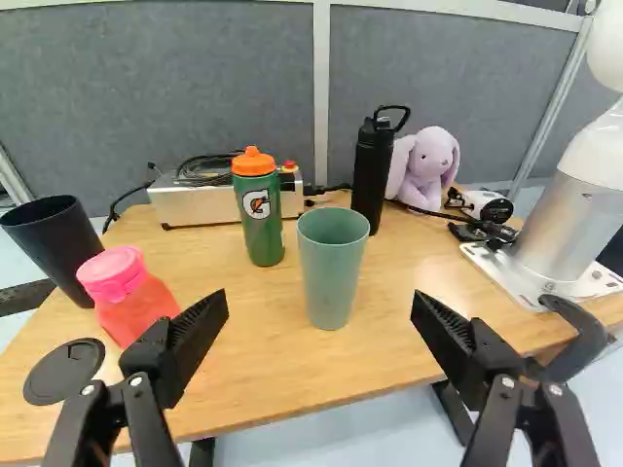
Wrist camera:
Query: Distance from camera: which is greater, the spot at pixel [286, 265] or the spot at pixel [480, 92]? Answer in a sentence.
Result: Comparing the spot at pixel [286, 265] with the spot at pixel [480, 92], the object at greater depth is the spot at pixel [480, 92].
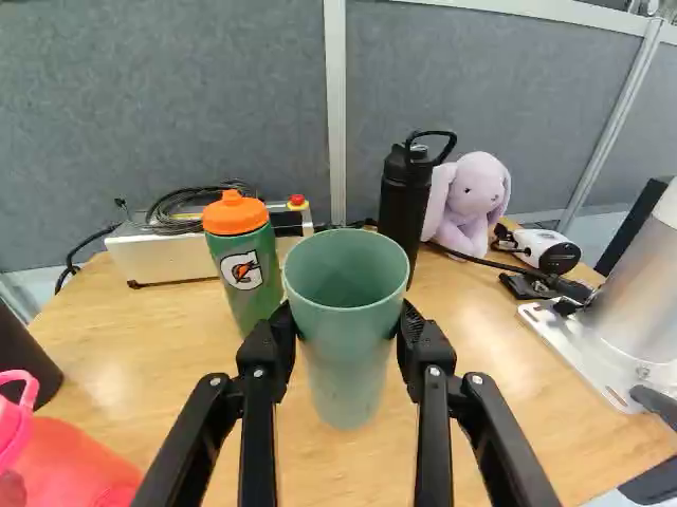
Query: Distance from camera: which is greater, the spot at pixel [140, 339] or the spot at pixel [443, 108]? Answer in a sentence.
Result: Comparing the spot at pixel [140, 339] with the spot at pixel [443, 108], the object at greater depth is the spot at pixel [443, 108].
